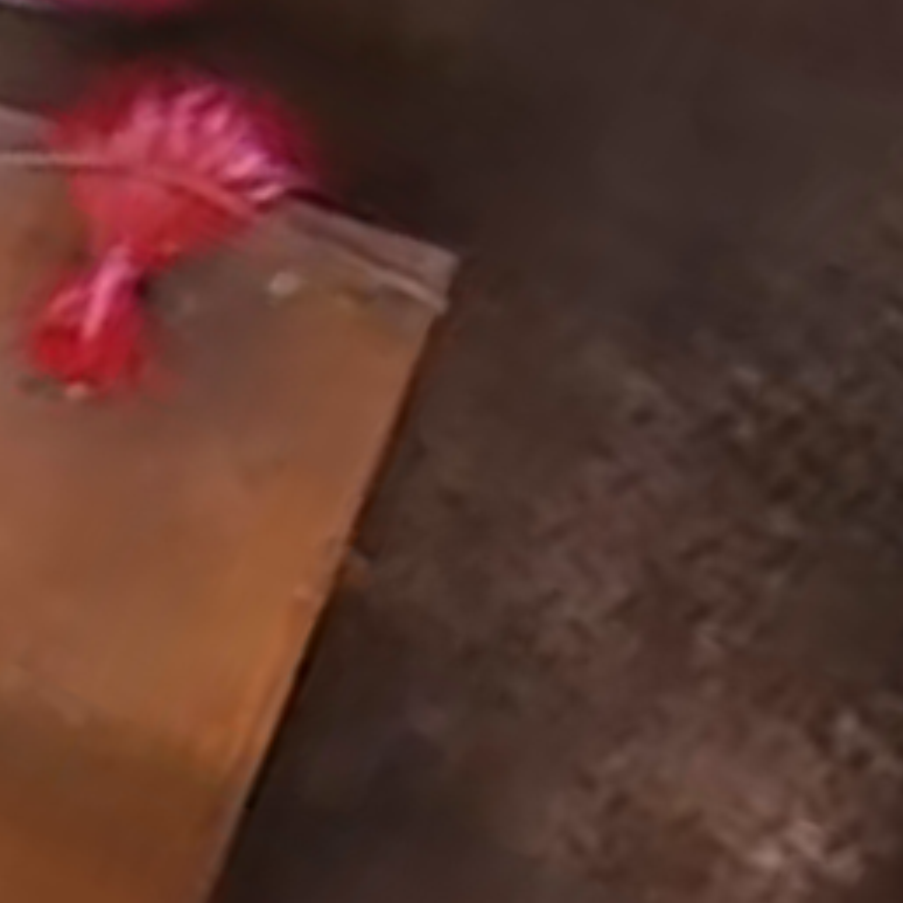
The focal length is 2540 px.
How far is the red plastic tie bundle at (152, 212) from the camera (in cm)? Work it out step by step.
Edges: (275, 100), (29, 361)
Real span: about 18.1 cm
Span in pixels = sqrt((275 - 29)^2 + (361 - 100)^2) = 359 px
Distance = focal length * real span / span in pixels = 2540 * 18.1 / 359 = 128.1 cm
